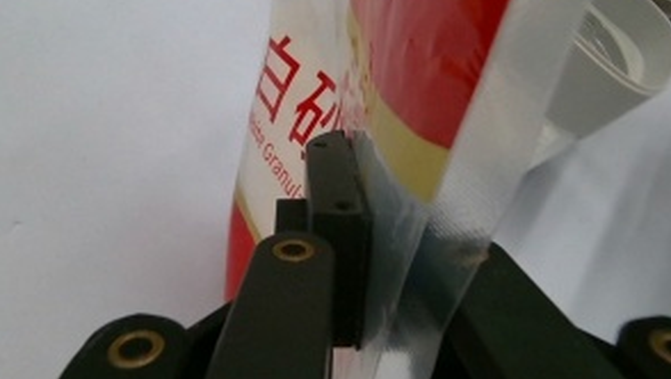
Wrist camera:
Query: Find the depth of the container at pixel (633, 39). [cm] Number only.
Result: 25
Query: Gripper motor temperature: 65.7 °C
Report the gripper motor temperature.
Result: 65.7 °C
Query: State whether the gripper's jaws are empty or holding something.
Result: Holding something
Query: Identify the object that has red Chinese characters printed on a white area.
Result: It is a plastic packet, apparently of granulated sugar.
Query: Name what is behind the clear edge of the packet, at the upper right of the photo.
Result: A white, rounded object that looks like a cup or a roll is behind the packet's clear edge.
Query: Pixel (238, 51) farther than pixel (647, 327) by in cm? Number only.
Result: 20
